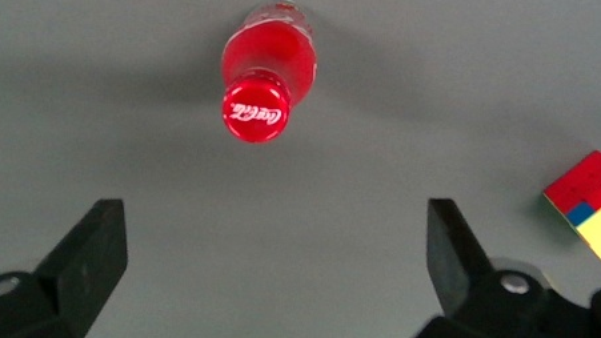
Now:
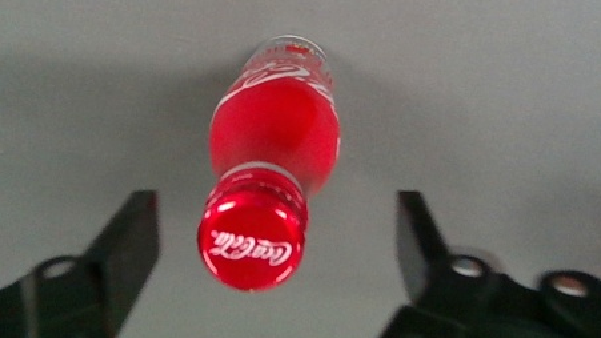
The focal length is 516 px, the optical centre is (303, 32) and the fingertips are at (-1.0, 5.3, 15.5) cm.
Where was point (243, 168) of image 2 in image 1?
[249, 69]
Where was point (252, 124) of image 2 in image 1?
[254, 47]
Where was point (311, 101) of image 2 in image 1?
[294, 36]
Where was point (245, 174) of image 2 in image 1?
[250, 72]
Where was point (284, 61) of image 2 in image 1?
[274, 12]
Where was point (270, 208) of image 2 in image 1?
[267, 88]
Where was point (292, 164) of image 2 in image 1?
[282, 71]
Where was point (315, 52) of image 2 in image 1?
[298, 9]
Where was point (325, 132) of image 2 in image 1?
[305, 57]
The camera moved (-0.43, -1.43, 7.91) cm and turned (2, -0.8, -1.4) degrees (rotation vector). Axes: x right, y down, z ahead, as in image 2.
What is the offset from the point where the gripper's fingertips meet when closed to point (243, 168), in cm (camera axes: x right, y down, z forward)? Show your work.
Match in image 1: (249, 69)
Lens distortion: small
With the camera's turn undone = (249, 69) rotated by (-2, 0.8, 1.4) degrees = (255, 86)
Disparity in y = 86 − 168 = -82 px
Pixels from centre = 86 − 32 = 54 px
Depth = (focal length × move down − pixels from centre × move ahead) ÷ disparity = (516 × (-1.43) − 54 × 7.91) ÷ (-82) = (-737.88 − 427.14) ÷ (-82) = -1165.02 ÷ (-82) = 14.2 cm
Right of the camera = (x − centre x) × depth ÷ focal length = (243 − 303) × 14.2 ÷ 516 = -1.7 cm
Down from the camera = (y − centre y) × depth ÷ focal length = (168 − 32) × 14.2 ÷ 516 = 3.7 cm
Offset = (right, down, depth) − fingertips = (-1.7, 3.7, 14.2) − (-1.0, 5.3, 15.5) = (-0.7, -1.6, -1.3) cm
If I closed now, would that point be between the fingertips? maybe
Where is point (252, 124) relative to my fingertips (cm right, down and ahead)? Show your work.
Match in image 1: (254, 47)
Lens distortion: small
With the camera's turn undone = (254, 47) rotated by (-2, 0.8, 1.4) degrees = (261, 64)
Disparity in y = 64 − 124 = -60 px
Pixels from centre = 64 − 32 = 32 px
Depth = (focal length × move down − pixels from centre × move ahead) ÷ disparity = (516 × (-1.43) − 32 × 7.91) ÷ (-60) = (-737.88 − 253.12) ÷ (-60) = -991 ÷ (-60) = 16.5 cm
Right of the camera = (x − centre x) × depth ÷ focal length = (252 − 303) × 16.5 ÷ 516 = -1.6 cm
Down from the camera = (y − centre y) × depth ÷ focal length = (124 − 32) × 16.5 ÷ 516 = 2.9 cm
Offset = (right, down, depth) − fingertips = (-1.6, 2.9, 16.5) − (-1.0, 5.3, 15.5) = (-0.6, -2.4, 1.0) cm
If I closed now, would that point be between the fingertips? no
